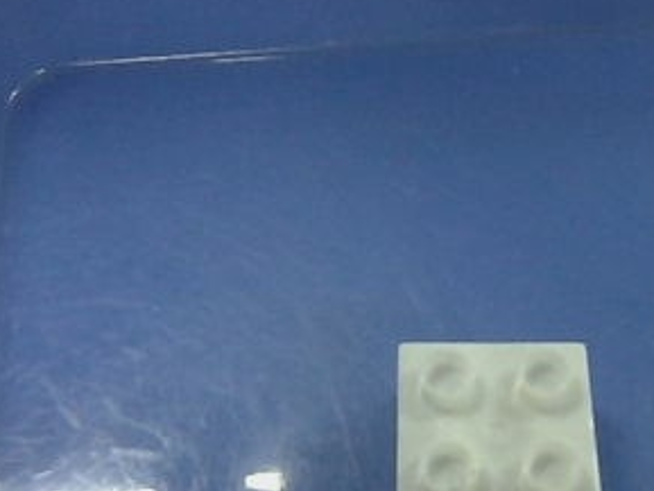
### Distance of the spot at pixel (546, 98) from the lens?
About 23.2 centimeters

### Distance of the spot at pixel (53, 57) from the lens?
About 24.0 centimeters

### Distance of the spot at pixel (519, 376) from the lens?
About 17.0 centimeters

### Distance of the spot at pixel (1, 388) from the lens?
About 19.9 centimeters

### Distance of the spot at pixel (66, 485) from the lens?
About 18.7 centimeters

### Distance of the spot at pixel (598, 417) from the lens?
About 18.8 centimeters

